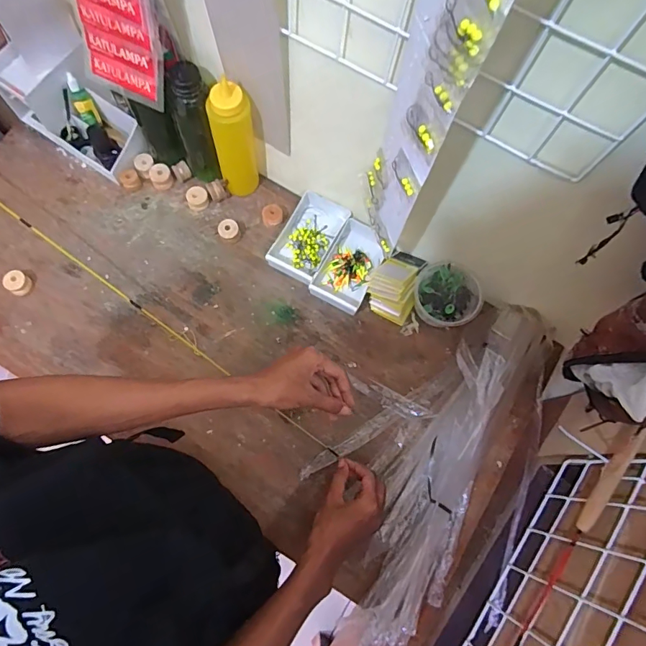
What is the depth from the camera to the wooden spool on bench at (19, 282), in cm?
69.4
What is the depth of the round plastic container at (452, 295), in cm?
68.6
